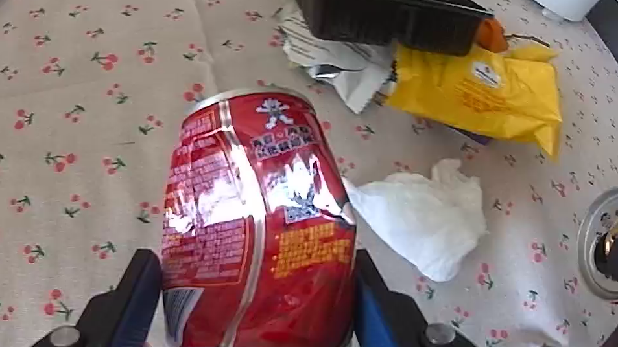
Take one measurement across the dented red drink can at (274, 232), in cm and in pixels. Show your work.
Real size: about 5.2 cm
Endpoints: (163, 232), (356, 232)
Size in pixels = 356 - 163 = 193 px
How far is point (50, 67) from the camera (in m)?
0.23
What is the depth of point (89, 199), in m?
0.20
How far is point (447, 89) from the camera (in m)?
0.22
